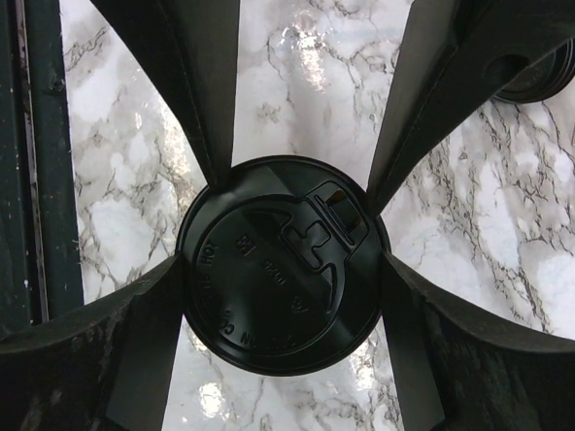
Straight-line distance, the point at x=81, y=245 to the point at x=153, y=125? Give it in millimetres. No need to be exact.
~98 millimetres
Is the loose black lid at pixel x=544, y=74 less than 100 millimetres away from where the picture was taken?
no
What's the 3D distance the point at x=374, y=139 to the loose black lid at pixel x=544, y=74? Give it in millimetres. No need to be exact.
~130 millimetres
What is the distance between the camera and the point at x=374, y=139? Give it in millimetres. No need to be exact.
~269 millimetres
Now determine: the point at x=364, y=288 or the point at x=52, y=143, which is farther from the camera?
the point at x=52, y=143
